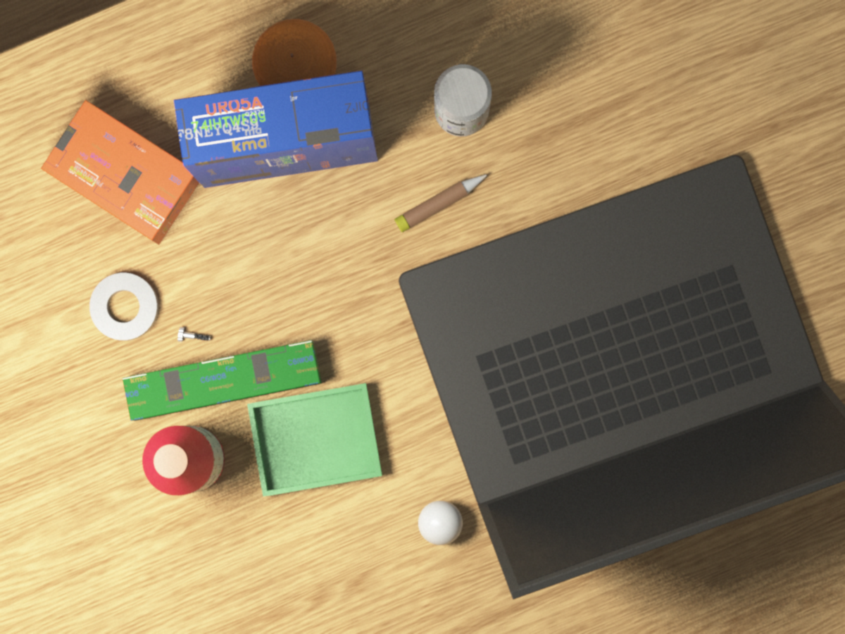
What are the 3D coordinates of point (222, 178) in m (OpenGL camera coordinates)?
(-0.190, 0.132, -2.518)

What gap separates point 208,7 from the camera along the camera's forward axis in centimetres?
258.9

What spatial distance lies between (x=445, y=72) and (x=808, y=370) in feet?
1.511

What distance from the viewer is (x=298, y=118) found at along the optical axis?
236.5 centimetres

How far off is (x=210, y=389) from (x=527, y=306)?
316mm

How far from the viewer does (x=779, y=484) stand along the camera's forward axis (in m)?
2.372

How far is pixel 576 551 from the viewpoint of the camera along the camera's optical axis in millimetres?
2380

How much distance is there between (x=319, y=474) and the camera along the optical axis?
256.6 centimetres

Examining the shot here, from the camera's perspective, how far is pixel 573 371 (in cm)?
255.9

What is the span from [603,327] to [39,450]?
1.838ft

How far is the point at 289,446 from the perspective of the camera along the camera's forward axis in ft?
8.422

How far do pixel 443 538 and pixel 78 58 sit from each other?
0.587m

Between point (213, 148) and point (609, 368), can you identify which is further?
point (609, 368)

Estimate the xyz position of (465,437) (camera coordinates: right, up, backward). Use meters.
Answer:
(0.041, -0.117, -2.558)

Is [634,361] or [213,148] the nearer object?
[213,148]

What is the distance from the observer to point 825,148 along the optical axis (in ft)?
8.465

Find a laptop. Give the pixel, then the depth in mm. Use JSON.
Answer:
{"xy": [627, 375], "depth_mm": 2559}

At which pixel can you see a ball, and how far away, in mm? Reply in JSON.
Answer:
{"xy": [440, 523], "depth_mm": 2523}
